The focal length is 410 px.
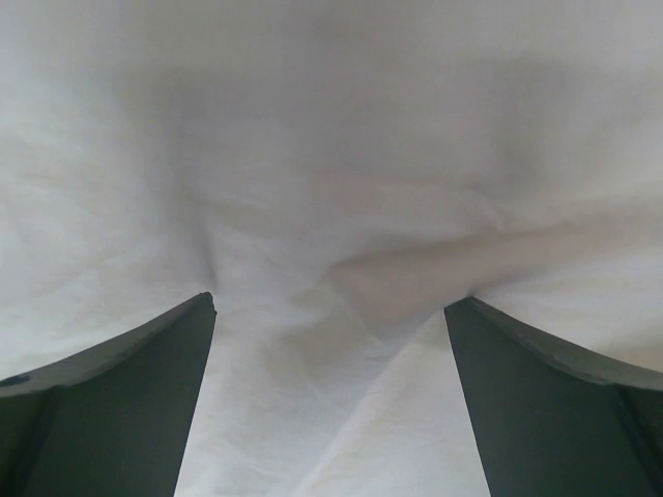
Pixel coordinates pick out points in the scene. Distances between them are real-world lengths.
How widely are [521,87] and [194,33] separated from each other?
0.10m

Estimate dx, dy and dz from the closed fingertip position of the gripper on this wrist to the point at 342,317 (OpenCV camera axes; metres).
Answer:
(0.005, 0.009, 0.012)

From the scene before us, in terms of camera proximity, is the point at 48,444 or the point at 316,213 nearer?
the point at 48,444

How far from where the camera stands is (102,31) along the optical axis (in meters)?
0.12

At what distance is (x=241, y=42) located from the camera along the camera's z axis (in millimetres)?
123

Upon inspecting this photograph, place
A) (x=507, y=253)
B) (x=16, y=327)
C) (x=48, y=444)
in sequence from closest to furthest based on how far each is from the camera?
(x=48, y=444), (x=507, y=253), (x=16, y=327)

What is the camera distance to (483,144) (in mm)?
131

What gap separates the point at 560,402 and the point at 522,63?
0.10 m

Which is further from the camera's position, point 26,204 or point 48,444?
point 26,204

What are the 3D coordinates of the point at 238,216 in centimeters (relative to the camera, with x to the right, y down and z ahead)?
(-3.5, -1.3, 14.8)

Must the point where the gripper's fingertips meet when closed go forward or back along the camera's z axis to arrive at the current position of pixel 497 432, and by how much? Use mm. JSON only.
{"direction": "back", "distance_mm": 44}

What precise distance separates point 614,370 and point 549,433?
0.058ft

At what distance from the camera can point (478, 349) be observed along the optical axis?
11.8cm

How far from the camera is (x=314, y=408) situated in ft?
0.61

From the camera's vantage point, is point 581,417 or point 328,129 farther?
point 328,129

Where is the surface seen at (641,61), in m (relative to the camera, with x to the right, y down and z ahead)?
(0.089, -0.055, 0.117)

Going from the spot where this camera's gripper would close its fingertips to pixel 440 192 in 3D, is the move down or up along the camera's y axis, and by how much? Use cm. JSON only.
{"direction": "up", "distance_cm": 3.8}

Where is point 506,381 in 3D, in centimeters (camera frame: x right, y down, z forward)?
(4.2, 3.2, 9.9)

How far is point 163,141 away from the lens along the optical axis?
5.41 inches

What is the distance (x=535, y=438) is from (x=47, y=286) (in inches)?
7.25

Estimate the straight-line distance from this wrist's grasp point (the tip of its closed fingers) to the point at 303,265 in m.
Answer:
0.02

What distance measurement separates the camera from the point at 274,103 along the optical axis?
130mm

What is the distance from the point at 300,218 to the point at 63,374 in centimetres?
8.8

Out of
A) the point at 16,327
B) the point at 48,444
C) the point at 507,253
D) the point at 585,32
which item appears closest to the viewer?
the point at 48,444

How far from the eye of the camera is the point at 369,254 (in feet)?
0.49

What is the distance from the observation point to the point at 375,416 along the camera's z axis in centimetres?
18.7

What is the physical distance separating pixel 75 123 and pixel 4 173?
3.7cm
